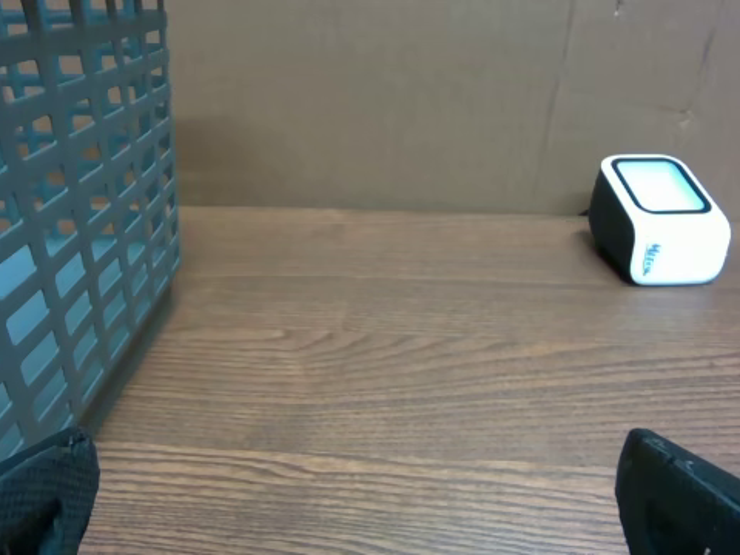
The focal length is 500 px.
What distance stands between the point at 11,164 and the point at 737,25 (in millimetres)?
636

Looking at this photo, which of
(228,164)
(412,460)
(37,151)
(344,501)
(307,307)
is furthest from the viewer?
(228,164)

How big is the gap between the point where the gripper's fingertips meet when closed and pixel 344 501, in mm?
201

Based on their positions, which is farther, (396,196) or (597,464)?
(396,196)

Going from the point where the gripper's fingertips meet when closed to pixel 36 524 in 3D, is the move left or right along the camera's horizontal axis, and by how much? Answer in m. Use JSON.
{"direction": "left", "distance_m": 0.045}

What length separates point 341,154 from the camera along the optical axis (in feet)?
1.96

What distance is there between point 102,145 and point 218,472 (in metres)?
0.20

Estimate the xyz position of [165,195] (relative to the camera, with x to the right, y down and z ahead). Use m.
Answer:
(-0.151, -0.061, 0.364)

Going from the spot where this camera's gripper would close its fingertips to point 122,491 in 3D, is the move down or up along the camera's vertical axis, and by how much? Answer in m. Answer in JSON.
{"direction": "down", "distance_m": 0.086}

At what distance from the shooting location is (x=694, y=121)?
0.56 m

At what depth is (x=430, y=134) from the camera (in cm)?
58.1

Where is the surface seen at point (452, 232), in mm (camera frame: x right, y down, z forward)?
(93, -51, 573)

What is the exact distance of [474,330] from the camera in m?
0.41

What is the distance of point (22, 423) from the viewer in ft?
0.70

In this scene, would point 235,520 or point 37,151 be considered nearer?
point 37,151

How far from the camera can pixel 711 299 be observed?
459mm

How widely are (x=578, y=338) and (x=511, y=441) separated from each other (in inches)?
5.22

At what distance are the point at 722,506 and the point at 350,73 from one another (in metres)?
0.55

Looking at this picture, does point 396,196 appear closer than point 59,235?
No

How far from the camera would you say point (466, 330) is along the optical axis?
41.3 cm

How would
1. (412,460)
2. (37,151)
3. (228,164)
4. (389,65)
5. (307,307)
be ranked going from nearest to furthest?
(37,151)
(412,460)
(307,307)
(389,65)
(228,164)

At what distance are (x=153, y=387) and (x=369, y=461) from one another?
16.4 centimetres

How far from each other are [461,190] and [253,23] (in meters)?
0.30

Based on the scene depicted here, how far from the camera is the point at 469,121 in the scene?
0.57 meters

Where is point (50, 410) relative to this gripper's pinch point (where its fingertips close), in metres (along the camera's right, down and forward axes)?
(-0.151, 0.031, 0.140)

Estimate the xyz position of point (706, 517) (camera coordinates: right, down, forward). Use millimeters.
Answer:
(46, 33, 70)

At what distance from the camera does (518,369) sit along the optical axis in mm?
373
